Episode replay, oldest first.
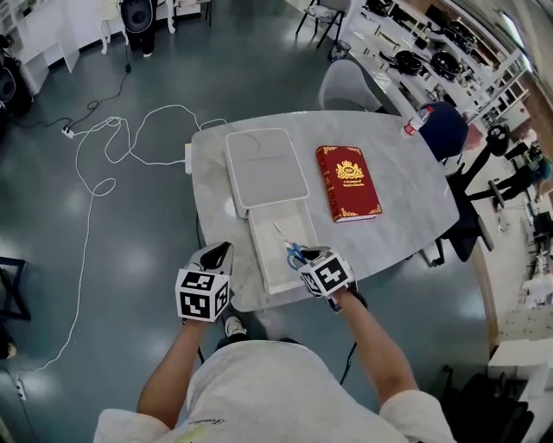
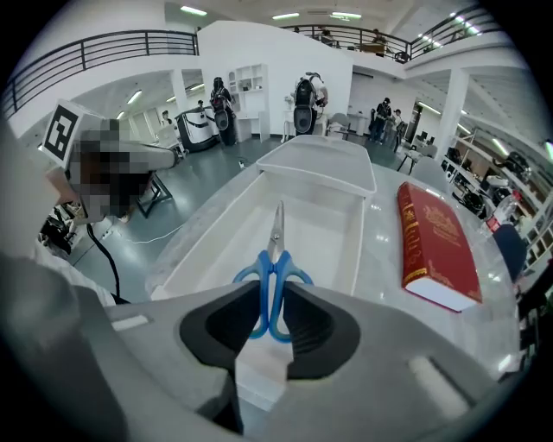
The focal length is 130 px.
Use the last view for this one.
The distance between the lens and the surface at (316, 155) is 9.2 inches.
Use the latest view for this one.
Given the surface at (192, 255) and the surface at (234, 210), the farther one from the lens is the surface at (234, 210).
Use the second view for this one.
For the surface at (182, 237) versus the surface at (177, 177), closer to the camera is the surface at (182, 237).
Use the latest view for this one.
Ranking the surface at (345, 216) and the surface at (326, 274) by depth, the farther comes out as the surface at (345, 216).
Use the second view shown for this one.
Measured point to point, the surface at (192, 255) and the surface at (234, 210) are 3.1 inches apart.
